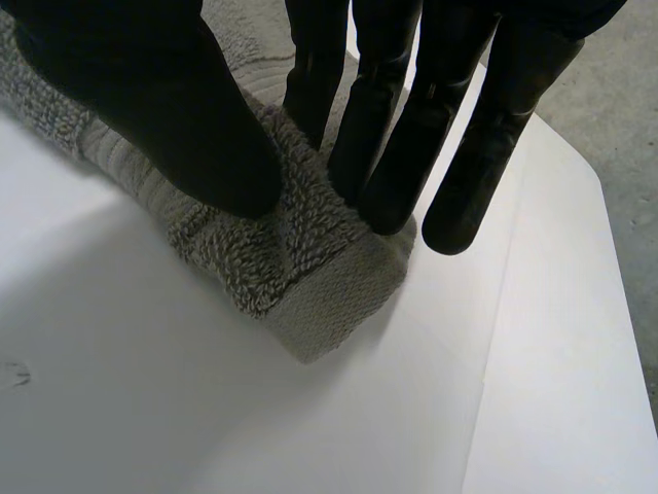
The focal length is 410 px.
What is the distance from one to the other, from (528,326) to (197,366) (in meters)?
0.190

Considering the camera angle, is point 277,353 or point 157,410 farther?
point 277,353

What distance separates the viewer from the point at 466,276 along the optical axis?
218mm

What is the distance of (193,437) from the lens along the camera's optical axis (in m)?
0.109

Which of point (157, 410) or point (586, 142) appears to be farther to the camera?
point (586, 142)

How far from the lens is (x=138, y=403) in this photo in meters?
0.106

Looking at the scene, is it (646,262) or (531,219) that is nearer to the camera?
(531,219)

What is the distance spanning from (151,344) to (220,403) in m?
0.026

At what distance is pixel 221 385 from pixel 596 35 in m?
0.637

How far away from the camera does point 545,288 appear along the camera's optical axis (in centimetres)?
26.5

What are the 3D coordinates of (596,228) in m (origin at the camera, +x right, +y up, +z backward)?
(0.277, 0.015, -0.409)

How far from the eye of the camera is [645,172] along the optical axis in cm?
56.9

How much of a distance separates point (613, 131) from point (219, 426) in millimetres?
659

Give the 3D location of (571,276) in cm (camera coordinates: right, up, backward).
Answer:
(18.3, -2.4, -30.0)

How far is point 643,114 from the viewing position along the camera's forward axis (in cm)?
54.0

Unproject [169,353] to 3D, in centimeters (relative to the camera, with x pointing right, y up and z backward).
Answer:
(-4.5, -3.1, -11.5)

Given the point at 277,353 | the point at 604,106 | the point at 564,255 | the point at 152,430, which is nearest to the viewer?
the point at 152,430

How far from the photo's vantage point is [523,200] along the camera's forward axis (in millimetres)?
331

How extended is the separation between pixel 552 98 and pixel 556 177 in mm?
214

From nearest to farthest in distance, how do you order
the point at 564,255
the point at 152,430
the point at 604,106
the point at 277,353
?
the point at 152,430 → the point at 277,353 → the point at 564,255 → the point at 604,106

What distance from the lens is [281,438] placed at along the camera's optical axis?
0.122 metres

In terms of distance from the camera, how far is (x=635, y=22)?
0.499 meters

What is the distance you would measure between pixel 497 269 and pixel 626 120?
1.560 feet
